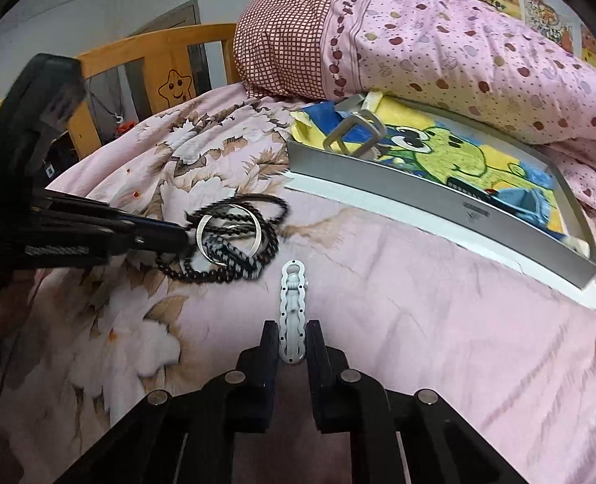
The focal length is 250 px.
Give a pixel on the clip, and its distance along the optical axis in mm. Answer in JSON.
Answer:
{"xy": [293, 310], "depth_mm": 133}

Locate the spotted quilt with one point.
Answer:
(460,51)

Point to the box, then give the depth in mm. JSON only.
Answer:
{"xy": [439, 212], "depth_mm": 189}

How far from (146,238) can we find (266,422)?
0.410ft

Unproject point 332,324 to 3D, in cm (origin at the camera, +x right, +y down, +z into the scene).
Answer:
(1.8, 4.4, 13.0)

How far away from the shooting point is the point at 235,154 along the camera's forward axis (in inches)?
10.94

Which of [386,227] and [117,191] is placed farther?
[117,191]

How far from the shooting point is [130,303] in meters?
0.141

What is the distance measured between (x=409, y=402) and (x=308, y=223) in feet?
0.472

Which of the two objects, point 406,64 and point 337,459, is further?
point 406,64

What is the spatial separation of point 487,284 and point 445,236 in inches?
2.08

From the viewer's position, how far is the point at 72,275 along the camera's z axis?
159 mm

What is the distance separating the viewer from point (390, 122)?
34.2 centimetres

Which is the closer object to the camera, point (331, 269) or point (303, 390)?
point (303, 390)

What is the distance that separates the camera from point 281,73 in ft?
1.353

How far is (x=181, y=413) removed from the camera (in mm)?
58

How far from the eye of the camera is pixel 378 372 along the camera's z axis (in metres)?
0.110

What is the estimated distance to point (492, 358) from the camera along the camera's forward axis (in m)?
0.103

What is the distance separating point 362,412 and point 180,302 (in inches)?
5.02

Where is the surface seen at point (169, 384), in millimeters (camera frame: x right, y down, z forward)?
(-66, 72, 103)
